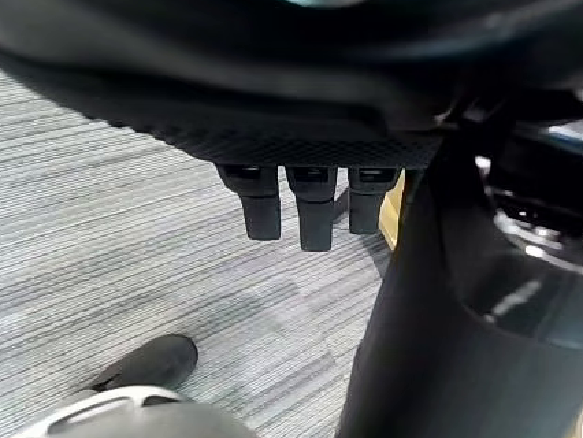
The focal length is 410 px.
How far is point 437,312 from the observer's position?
57 millimetres

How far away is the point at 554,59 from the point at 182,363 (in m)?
0.551

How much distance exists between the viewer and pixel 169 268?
0.597 meters

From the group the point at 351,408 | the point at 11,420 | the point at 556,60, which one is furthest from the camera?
the point at 11,420

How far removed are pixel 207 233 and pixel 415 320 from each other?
0.577 metres

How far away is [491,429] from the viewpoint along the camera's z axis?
0.185ft

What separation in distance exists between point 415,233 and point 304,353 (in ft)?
1.929

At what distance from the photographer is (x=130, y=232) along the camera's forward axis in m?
0.597

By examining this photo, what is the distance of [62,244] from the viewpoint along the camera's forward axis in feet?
1.891

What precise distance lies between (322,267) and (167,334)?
238 millimetres

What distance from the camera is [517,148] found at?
5.7 cm

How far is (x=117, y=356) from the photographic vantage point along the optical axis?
55.8cm

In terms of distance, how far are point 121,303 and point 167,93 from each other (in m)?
0.562

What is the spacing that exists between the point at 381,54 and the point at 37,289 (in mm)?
607

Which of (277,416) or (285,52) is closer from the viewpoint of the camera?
(285,52)

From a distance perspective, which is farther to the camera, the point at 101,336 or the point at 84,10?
the point at 101,336

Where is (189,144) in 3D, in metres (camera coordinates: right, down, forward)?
(-0.019, -0.014, 0.087)

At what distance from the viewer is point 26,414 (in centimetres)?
52.9

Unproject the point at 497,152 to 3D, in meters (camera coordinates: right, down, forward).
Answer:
(0.030, -0.010, 0.058)

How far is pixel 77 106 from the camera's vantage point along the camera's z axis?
0.070m

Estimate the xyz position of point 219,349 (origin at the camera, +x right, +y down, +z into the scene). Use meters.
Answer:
(-0.098, 0.182, 0.587)

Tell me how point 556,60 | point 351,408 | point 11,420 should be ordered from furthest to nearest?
point 11,420
point 351,408
point 556,60
